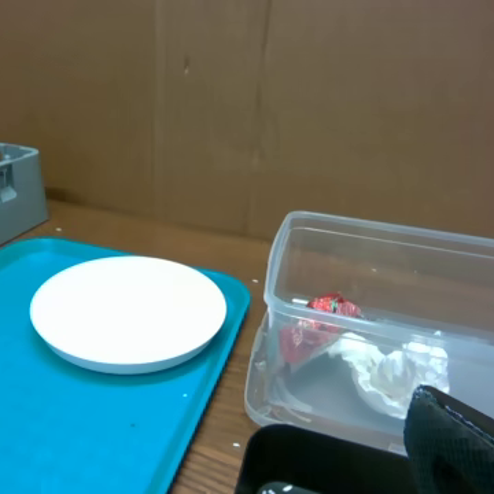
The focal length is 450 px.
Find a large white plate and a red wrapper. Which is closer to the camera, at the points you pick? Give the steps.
Large white plate: pixel (126, 310), depth ~ 44.4 cm
Red wrapper: pixel (306, 336), depth ~ 30.2 cm
Depths: 30.2 < 44.4
Closer to the camera: red wrapper
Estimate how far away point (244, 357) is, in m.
0.401
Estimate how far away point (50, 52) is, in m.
0.645
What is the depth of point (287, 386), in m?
0.331
